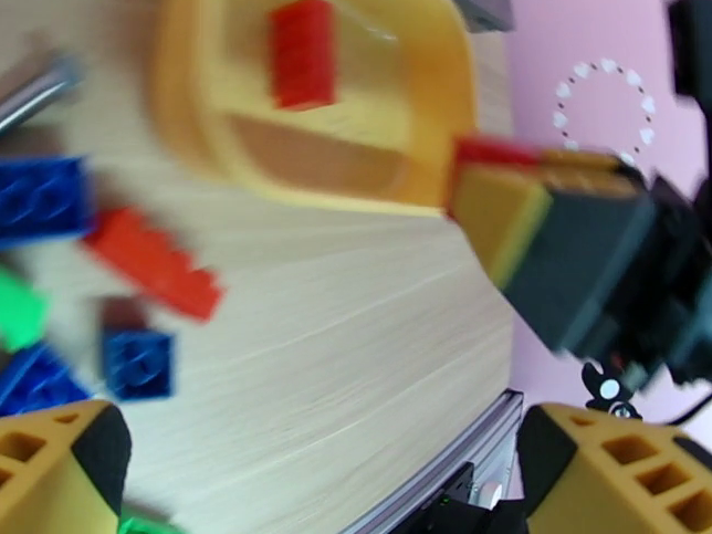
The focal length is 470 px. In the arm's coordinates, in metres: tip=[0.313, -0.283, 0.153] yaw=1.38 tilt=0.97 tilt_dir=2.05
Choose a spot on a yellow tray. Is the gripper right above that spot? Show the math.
Yellow tray: at (373, 152)
Spot straight below the gripper: (85, 327)
Offset right in the image ≈ 0.208 m
Offset up in the image ≈ 0.103 m
Image right, in the arm's axes = (cos(yaw), sin(yaw)) = (cos(1.38), sin(1.38)) = (0.190, 0.982)
Image up, in the arm's axes = (-sin(yaw), cos(yaw)) = (-0.982, 0.190)
Move = offset right × image right + offset up × image up = 0.208 × (0.190, 0.982) + 0.103 × (-0.982, 0.190) = (-0.062, 0.224) m
New position = tip + move = (0.313, -0.283) + (-0.062, 0.224) = (0.251, -0.059) m
Length of the move = √((-0.062)² + 0.224²) = 0.232 m
Lined up (within 0.02 m)? 0.232 ≥ 0.02, so no
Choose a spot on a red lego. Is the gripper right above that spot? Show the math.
Red lego: at (302, 33)
Spot straight below the gripper: (85, 327)
Offset right in the image ≈ 0.106 m
Offset up in the image ≈ 0.156 m
Image right, in the arm's axes = (cos(yaw), sin(yaw)) = (cos(1.38), sin(1.38)) = (0.190, 0.982)
Image up, in the arm's axes = (-sin(yaw), cos(yaw)) = (-0.982, 0.190)
Move = offset right × image right + offset up × image up = 0.106 × (0.190, 0.982) + 0.156 × (-0.982, 0.190) = (-0.133, 0.134) m
New position = tip + move = (0.313, -0.283) + (-0.133, 0.134) = (0.180, -0.149) m
Length of the move = √((-0.133)² + 0.134²) = 0.189 m
Lined up (within 0.02 m)? 0.189 ≥ 0.02, so no
